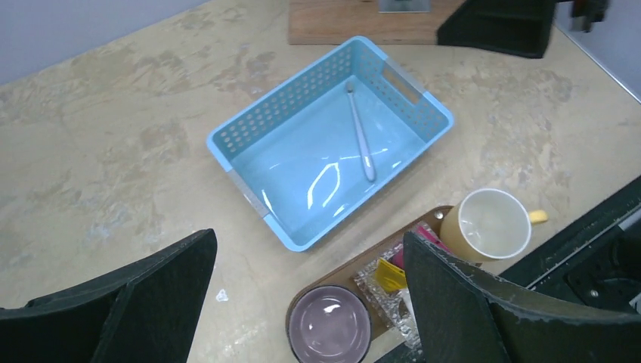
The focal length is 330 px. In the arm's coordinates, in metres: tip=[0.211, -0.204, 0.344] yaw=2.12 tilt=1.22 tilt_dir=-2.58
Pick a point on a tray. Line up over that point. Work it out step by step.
Tray: at (283, 147)
Spot straight below the gripper: (319, 282)
Offset right in the image ≈ -0.063 m
Offset up in the image ≈ 0.219 m
Image right, in the arm's axes = (cos(yaw), sin(yaw)) = (cos(2.12), sin(2.12)) = (-0.522, 0.853)
Image up, in the arm's axes = (-sin(yaw), cos(yaw)) = (-0.853, -0.522)
Move = offset right · image right + offset up · image up = -0.063 · (-0.522, 0.853) + 0.219 · (-0.853, -0.522) = (-0.154, -0.168) m
Goal = tip + move = (0.211, -0.204) + (-0.154, -0.168) = (0.057, -0.372) m
Length of the move = √((-0.154)² + (-0.168)²) = 0.228 m
Lined up before moving (within 0.02 m)? 0.228 ≥ 0.02, so no
